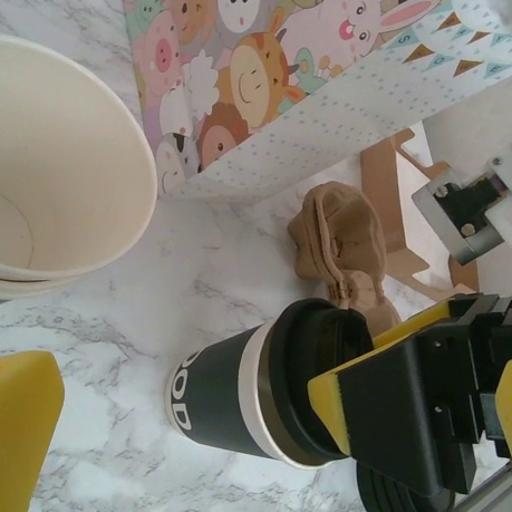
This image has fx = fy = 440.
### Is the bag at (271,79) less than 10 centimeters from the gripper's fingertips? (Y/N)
N.

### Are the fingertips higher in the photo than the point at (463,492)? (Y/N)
Y.

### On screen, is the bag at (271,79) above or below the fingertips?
The bag at (271,79) appears above the fingertips in the picture.

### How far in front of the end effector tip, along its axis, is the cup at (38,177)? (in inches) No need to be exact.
Looks like 5 inches.

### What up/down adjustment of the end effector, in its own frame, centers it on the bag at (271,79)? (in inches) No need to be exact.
Move the gripper 1 inch up.

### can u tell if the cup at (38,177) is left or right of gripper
Left, as far as I can tell.

